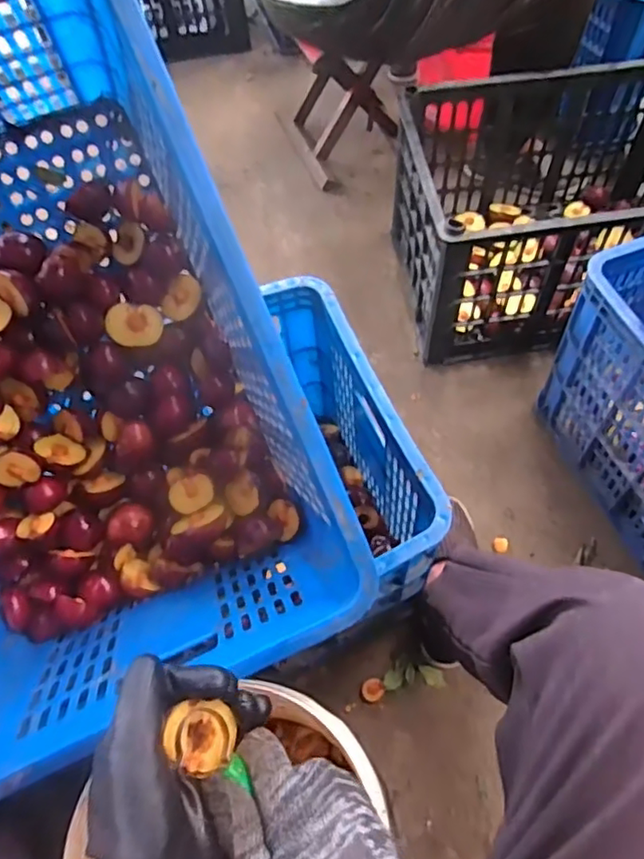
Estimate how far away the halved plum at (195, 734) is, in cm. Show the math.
Opposite edges: (199, 699), (199, 778)
Physical size ≈ 4.2 cm
Size in the image = 778 − 699 = 79 px
Focal length ≈ 610 px
Depth = focal length × physical size / size in the image = 610 × 4.2 / 79 = 32.4 cm
